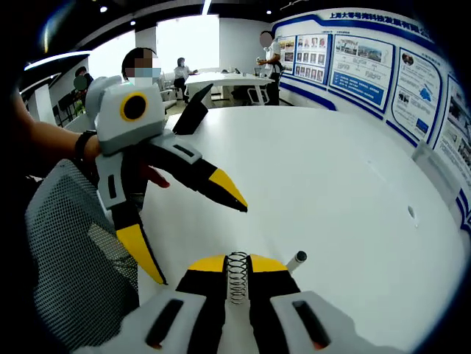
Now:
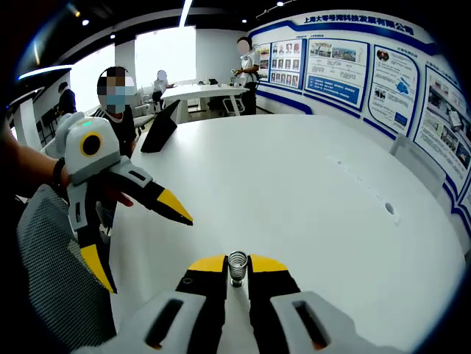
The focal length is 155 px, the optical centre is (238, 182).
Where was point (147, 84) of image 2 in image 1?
[168, 70]
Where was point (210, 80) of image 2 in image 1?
[234, 69]
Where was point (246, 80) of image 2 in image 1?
[271, 71]
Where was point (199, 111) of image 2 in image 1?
[222, 100]
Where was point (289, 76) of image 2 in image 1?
[314, 70]
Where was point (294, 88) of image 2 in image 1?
[318, 83]
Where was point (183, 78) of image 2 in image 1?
[206, 66]
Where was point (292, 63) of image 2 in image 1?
[317, 57]
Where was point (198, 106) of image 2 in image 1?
[221, 95]
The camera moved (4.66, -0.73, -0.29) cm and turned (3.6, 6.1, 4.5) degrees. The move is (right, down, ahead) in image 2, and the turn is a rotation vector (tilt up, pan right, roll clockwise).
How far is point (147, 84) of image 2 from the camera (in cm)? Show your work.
Match in image 1: (168, 70)
Lens distortion: too large to triangulate
Depth ≈ 303.4 cm
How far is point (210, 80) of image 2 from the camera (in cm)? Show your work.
Match in image 1: (234, 69)
Lens distortion: too large to triangulate
Depth ≈ 287.0 cm
